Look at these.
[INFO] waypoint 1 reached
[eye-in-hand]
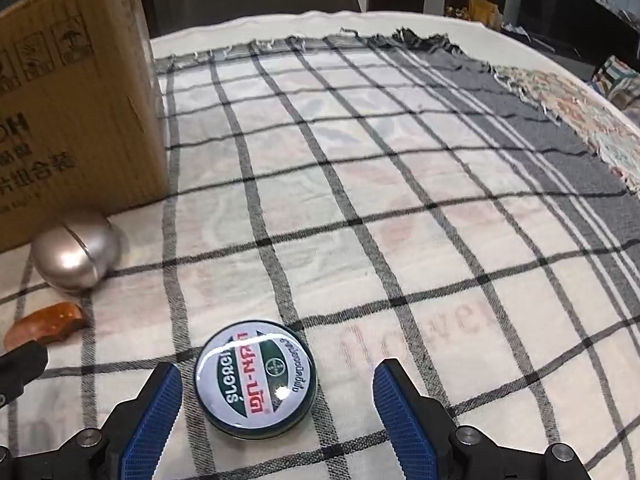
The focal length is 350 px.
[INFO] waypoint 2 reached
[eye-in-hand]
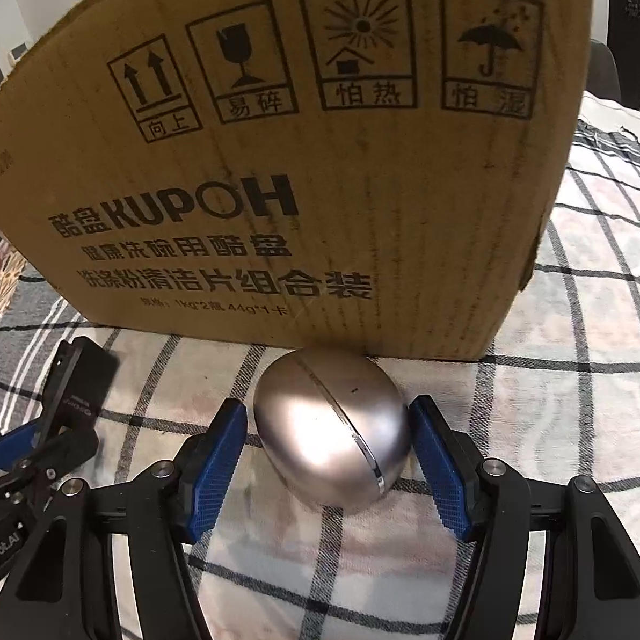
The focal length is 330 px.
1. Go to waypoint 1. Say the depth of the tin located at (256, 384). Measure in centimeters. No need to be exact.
13
